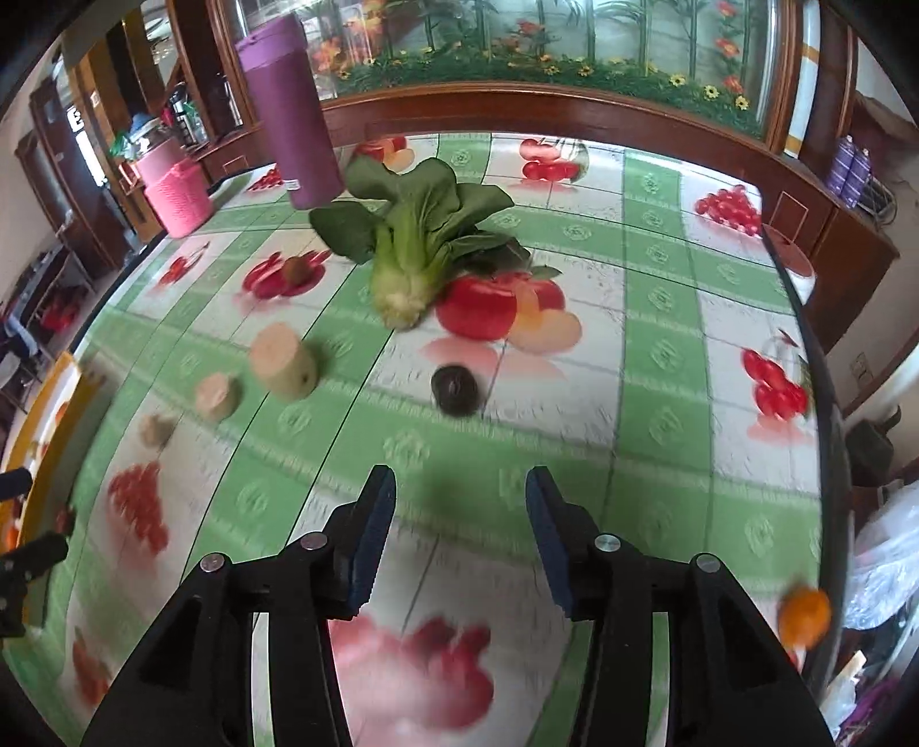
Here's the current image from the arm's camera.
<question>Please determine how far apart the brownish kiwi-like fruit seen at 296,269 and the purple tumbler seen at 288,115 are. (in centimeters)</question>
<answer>approximately 17.2 centimetres</answer>
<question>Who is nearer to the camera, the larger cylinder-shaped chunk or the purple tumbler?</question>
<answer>the larger cylinder-shaped chunk</answer>
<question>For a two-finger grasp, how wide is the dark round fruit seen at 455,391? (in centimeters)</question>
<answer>approximately 2.2 centimetres</answer>
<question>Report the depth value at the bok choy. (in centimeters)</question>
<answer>approximately 19.2 centimetres</answer>
